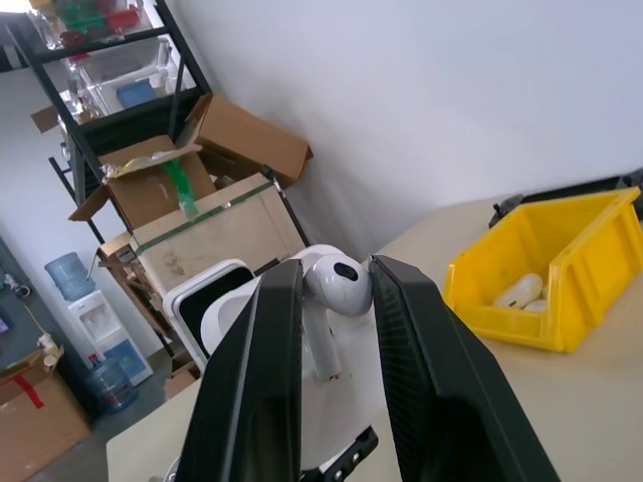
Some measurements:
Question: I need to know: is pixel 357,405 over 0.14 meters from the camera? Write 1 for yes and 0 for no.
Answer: 0

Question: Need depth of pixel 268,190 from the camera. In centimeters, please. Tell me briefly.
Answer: Pixel 268,190 sits 113.9 centimeters from the camera.

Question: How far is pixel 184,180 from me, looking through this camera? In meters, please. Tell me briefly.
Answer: The range from the camera to pixel 184,180 is 1.029 meters.

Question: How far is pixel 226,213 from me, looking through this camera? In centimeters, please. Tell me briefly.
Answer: Along the camera's viewing axis, pixel 226,213 is 107.5 centimeters out.

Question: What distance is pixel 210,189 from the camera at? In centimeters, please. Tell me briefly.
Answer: Seen from the camera, pixel 210,189 lies at a depth of 108.1 centimeters.

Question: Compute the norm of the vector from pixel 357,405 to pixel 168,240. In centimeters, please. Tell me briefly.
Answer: The actual distance between pixel 357,405 and pixel 168,240 is close to 97.1 centimeters.

